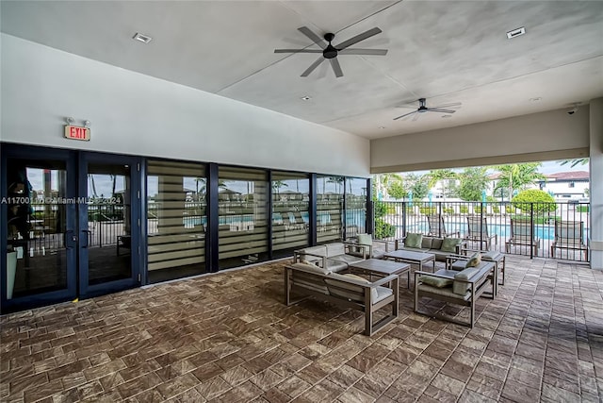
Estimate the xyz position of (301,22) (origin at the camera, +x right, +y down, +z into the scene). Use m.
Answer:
(0.01, -2.16, 3.37)

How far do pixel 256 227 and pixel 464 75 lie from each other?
5293 mm

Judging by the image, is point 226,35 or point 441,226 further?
point 441,226

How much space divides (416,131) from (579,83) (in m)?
4.04

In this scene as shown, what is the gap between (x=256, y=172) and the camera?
6.81 meters

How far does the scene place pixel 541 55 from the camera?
4.18 metres

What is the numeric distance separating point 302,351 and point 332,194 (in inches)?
250

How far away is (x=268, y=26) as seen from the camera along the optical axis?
3488mm

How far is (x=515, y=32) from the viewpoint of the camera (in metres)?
3.58

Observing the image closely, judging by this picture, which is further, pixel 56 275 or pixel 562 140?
pixel 562 140

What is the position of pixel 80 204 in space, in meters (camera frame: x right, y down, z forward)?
(-3.44, 0.04, 4.35)

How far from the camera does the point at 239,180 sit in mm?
6484

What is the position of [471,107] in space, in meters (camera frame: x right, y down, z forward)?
(4.01, -2.22, 6.60)

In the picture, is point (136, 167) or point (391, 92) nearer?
point (136, 167)

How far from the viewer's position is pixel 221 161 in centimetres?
598

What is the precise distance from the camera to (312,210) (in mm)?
8070

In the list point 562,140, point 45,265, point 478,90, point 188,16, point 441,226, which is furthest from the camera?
point 441,226

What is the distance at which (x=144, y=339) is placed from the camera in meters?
3.16

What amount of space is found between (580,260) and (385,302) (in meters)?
6.75

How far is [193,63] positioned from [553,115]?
827 centimetres

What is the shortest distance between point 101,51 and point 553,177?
31.5 m

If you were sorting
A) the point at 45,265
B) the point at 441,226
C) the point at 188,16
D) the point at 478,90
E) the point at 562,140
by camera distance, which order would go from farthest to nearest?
1. the point at 441,226
2. the point at 562,140
3. the point at 478,90
4. the point at 45,265
5. the point at 188,16

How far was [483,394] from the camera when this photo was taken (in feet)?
7.40
